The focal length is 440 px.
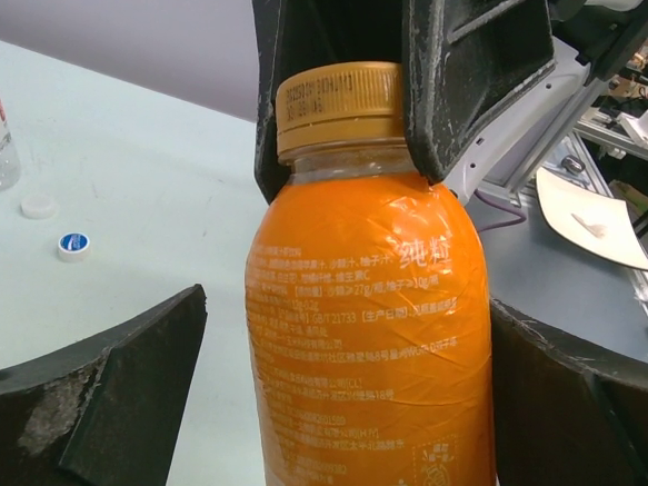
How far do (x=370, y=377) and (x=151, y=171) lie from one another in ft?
1.837

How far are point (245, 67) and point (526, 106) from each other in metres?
0.476

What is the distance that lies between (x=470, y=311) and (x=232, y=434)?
35.1cm

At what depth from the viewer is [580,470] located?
78 mm

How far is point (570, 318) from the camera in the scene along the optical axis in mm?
634

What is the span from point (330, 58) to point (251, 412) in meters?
0.347

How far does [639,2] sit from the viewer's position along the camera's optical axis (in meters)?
0.385

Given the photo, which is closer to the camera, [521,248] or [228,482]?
[228,482]

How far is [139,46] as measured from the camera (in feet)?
2.392

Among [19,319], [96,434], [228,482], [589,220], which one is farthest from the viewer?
[589,220]

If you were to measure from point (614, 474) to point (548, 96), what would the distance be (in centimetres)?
44.9

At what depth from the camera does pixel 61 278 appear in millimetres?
446

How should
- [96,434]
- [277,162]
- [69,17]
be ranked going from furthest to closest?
[69,17] → [277,162] → [96,434]

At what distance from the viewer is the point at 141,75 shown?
763 mm

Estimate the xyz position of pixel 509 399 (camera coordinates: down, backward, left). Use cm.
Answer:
(4.0, -11.0, -4.8)

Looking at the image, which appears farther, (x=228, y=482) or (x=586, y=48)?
(x=586, y=48)

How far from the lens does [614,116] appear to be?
1.216 meters

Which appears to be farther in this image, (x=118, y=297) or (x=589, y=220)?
(x=589, y=220)

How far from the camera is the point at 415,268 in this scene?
0.310 ft

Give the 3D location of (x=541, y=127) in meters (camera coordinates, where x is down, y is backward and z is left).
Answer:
(-0.203, -0.749, -0.383)

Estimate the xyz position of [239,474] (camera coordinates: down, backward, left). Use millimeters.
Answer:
(200, -373, 73)

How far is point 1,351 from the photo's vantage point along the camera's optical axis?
0.384m

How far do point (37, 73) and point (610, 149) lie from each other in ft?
4.423
